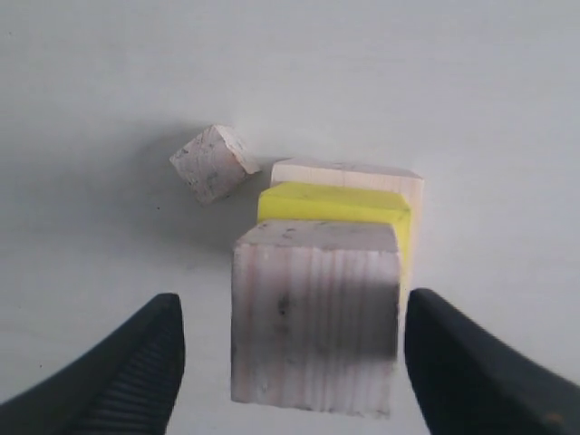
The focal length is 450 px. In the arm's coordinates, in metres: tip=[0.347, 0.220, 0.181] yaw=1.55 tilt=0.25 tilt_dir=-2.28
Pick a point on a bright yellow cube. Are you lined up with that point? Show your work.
Bright yellow cube: at (301, 201)
Where the gripper would land: (295, 320)
Error right in the picture: about -0.007 m
Error up in the picture: about 0.021 m
Picture right, in the arm's axes = (cos(yaw), sin(yaw)) = (cos(1.55), sin(1.55)) = (0.021, 1.000)
Picture up, in the arm's axes = (-sin(yaw), cos(yaw)) = (-1.000, 0.021)
Move = error right * picture right + error up * picture up = -0.007 * (0.021, 1.000) + 0.021 * (-1.000, 0.021) = (-0.021, -0.007) m
New position = tip + move = (0.347, 0.220) + (-0.021, -0.007) = (0.326, 0.213) m
Length of the move = sqrt((-0.021)^2 + (-0.007)^2) = 0.022 m
Lined up (within 0.02 m)? 0.022 >= 0.02, so no
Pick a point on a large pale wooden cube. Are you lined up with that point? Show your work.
Large pale wooden cube: at (314, 283)
Where the gripper would land: (295, 320)
Error right in the picture: about 0.005 m
Error up in the picture: about 0.010 m
Picture right, in the arm's axes = (cos(yaw), sin(yaw)) = (cos(1.55), sin(1.55)) = (0.021, 1.000)
Picture up, in the arm's axes = (-sin(yaw), cos(yaw)) = (-1.000, 0.021)
Move = error right * picture right + error up * picture up = 0.005 * (0.021, 1.000) + 0.010 * (-1.000, 0.021) = (-0.010, 0.005) m
New position = tip + move = (0.347, 0.220) + (-0.010, 0.005) = (0.337, 0.225) m
Length of the move = sqrt((-0.010)^2 + 0.005^2) = 0.011 m
Lined up (within 0.02 m)? 0.011 < 0.02, so yes
